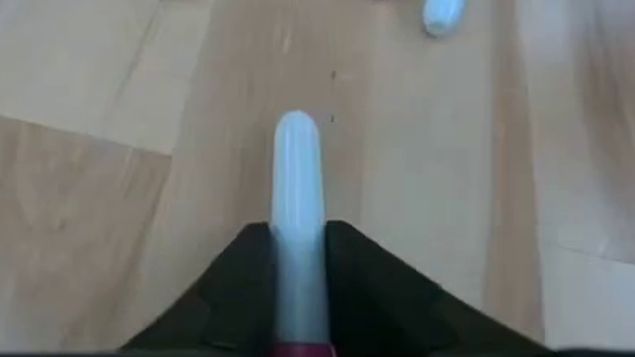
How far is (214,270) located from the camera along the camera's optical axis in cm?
8.0

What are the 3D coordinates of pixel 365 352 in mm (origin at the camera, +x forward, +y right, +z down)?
(80, 7, 26)

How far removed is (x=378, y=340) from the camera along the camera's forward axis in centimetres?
7.5

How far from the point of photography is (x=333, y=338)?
9.5 centimetres

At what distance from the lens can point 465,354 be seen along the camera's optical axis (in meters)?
0.060

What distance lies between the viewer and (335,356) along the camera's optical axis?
95 millimetres

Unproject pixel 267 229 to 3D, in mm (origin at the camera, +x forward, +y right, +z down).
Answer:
(101, -10, 10)

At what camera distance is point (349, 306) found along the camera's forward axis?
0.086 meters

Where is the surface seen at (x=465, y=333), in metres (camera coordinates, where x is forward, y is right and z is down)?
(0.066, 0.018, 0.019)

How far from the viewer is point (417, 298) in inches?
2.96

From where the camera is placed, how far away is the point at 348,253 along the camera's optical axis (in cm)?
9.2

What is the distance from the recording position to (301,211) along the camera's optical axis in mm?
102
